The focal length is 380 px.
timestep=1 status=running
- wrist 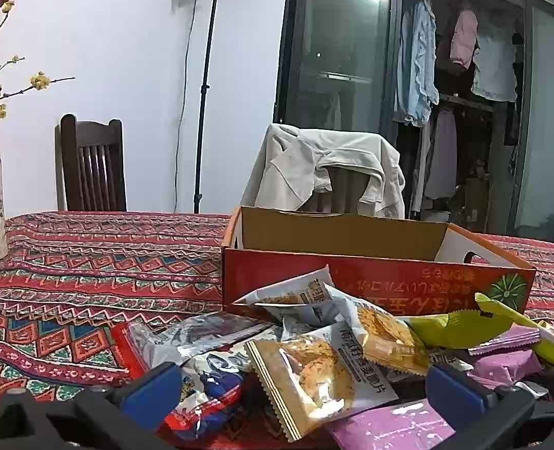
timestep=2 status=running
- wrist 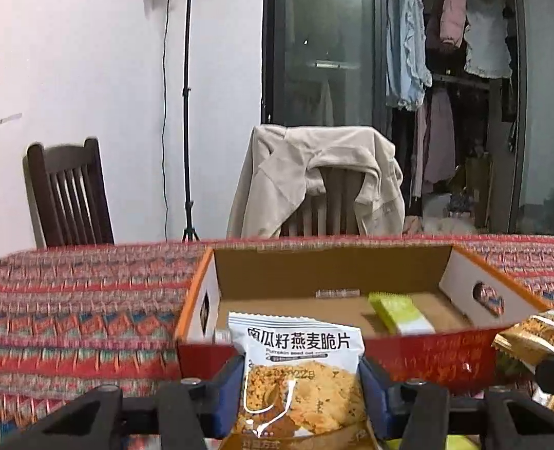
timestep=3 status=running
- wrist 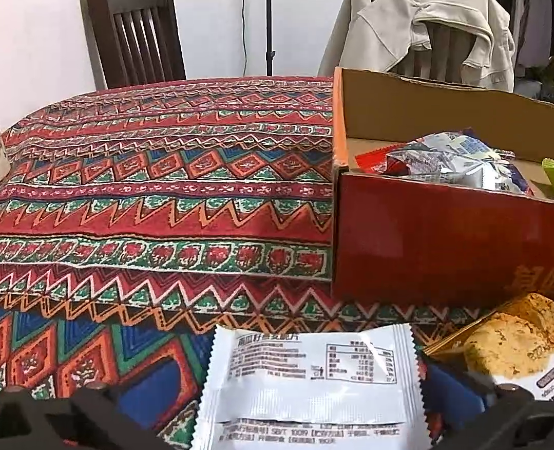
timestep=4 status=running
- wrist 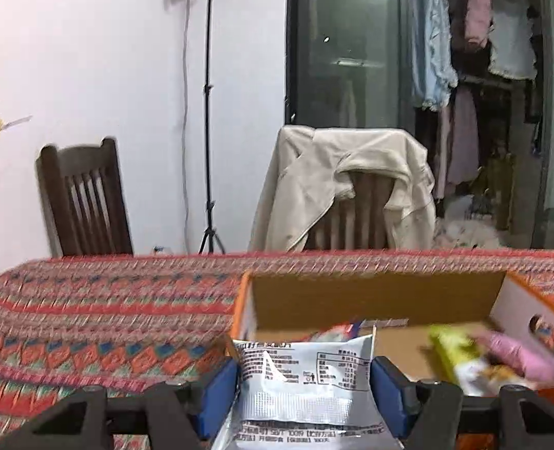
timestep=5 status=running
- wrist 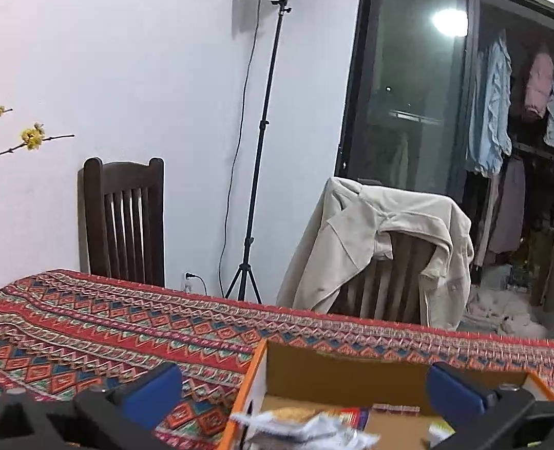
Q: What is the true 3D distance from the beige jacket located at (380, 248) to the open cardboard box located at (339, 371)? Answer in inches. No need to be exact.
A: 32
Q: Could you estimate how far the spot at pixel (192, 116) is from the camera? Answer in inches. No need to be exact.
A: 54
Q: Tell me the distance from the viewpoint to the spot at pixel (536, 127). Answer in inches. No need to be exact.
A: 100
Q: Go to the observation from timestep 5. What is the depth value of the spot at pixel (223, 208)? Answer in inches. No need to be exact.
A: 72
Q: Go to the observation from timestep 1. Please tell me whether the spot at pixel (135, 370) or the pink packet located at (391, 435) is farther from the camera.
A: spot at pixel (135, 370)
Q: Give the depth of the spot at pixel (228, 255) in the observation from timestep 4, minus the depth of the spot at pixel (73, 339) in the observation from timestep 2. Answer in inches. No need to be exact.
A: 12
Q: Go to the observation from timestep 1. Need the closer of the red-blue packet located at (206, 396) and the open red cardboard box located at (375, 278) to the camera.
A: red-blue packet
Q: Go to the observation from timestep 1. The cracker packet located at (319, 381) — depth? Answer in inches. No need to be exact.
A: 8
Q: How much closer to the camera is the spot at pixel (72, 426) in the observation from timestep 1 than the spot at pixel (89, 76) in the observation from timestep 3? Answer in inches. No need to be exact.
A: 24
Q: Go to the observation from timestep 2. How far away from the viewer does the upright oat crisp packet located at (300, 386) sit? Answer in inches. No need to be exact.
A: 5
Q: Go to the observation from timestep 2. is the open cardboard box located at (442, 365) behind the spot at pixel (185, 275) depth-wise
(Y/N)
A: N
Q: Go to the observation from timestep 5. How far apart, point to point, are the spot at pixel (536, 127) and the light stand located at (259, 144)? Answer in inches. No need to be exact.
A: 91
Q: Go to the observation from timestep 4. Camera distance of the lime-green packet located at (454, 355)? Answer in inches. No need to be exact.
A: 13
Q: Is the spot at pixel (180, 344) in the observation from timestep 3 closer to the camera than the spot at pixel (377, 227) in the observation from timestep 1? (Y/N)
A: Y
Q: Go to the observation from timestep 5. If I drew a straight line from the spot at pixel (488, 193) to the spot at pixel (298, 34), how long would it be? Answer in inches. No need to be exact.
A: 82
